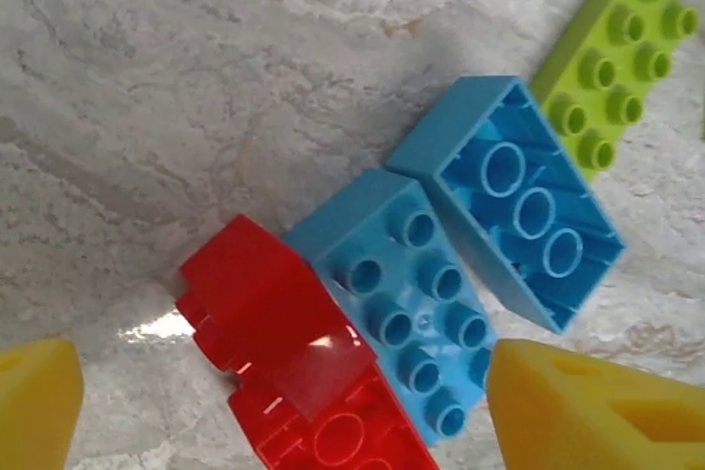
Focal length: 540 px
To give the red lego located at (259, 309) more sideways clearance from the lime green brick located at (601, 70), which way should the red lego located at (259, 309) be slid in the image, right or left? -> Left
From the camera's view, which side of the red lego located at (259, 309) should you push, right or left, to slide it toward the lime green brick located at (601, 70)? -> Left
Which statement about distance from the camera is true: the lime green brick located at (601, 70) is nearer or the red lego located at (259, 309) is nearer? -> The red lego is nearer
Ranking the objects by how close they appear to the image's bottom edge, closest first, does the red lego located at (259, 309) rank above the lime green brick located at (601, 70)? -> Yes
